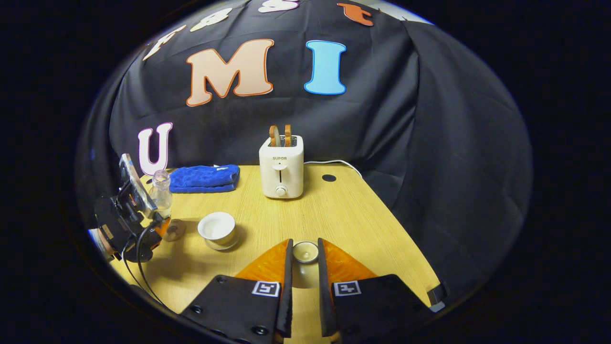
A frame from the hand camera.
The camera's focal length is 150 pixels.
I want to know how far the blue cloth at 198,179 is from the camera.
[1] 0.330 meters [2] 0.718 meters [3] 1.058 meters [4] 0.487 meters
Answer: 4
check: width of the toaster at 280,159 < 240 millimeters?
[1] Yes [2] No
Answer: 1
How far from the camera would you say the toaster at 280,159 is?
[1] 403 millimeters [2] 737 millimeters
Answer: 1
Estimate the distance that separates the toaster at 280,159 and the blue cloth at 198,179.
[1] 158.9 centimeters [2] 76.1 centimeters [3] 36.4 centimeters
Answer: 3
